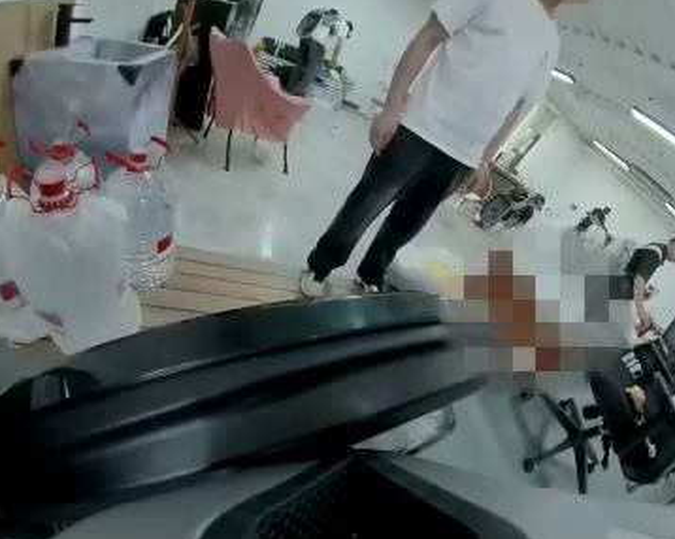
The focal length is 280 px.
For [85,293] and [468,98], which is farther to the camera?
[468,98]

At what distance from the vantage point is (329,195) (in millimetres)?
2303

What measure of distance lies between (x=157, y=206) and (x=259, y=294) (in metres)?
0.531

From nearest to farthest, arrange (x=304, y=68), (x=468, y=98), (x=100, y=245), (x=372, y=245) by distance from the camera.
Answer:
(x=100, y=245) → (x=468, y=98) → (x=372, y=245) → (x=304, y=68)

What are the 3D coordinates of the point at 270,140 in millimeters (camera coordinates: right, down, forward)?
(-484, -948, 2020)

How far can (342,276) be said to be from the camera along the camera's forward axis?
155.3 cm

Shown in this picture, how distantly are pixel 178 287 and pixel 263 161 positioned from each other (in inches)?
61.96

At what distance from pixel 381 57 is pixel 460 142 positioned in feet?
16.024

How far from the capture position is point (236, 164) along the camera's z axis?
2.071m

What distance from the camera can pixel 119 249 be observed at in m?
0.564

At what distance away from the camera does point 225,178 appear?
1883mm

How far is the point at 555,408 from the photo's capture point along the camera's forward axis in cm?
108.0

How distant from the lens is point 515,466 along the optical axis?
0.916m

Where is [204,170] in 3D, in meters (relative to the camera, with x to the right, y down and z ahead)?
(-0.900, -0.693, 1.854)

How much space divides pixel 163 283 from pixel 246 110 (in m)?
1.315

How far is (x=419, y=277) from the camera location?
1513mm

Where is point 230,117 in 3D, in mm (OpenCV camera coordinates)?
(-693, -1011, 1761)

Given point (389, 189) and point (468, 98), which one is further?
point (389, 189)

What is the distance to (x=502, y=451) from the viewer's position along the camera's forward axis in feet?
3.112

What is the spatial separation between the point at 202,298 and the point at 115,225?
21.28 inches

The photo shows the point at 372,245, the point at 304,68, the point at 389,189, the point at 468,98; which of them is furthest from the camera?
the point at 304,68

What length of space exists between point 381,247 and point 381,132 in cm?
56.0

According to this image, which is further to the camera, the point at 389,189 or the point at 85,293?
the point at 389,189
